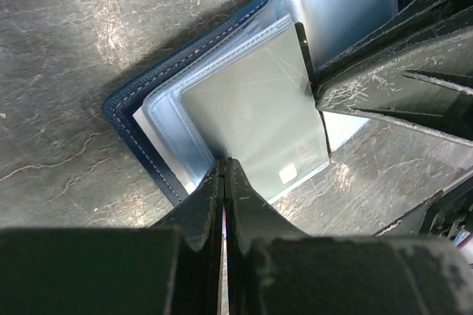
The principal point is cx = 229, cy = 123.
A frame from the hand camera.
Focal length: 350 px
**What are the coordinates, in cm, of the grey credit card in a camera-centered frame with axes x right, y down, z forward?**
(1.0, -0.4, 14.5)

